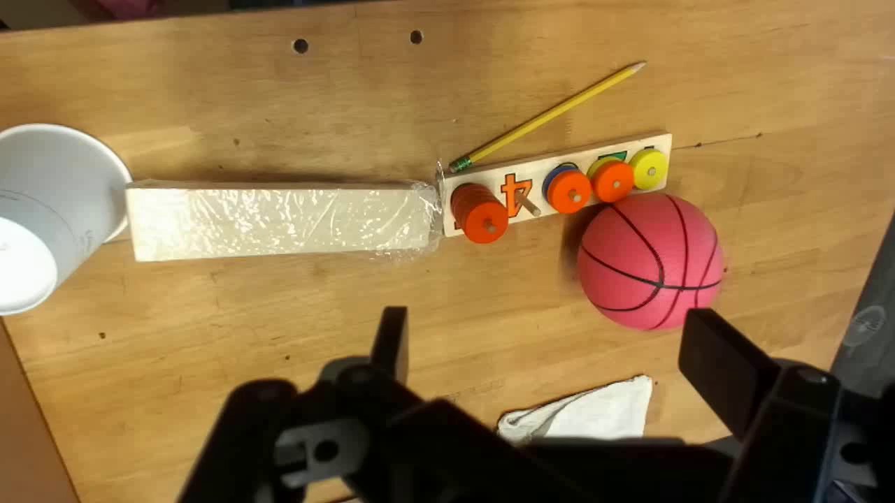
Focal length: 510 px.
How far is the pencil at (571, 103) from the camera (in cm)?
41.6
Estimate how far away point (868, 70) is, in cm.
49.4
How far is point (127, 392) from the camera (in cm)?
43.3
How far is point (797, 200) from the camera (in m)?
0.551
